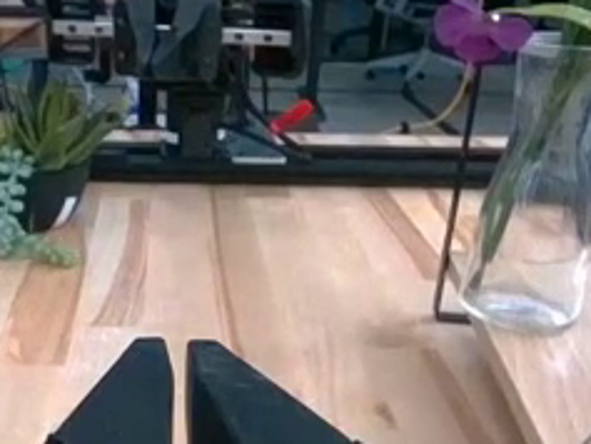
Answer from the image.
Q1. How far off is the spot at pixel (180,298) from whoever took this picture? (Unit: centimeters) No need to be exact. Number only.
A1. 54

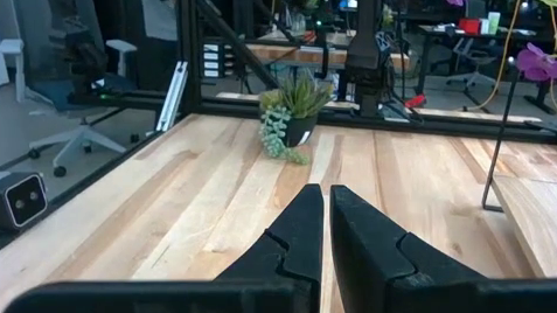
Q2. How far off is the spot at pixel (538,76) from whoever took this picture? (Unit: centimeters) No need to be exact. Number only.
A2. 30

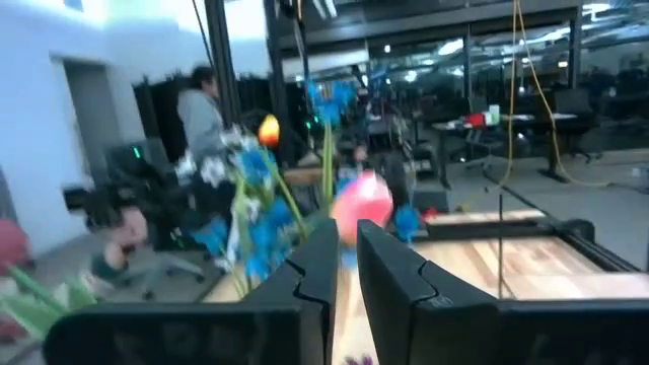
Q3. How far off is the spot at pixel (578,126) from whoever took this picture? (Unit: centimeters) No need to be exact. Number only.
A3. 400

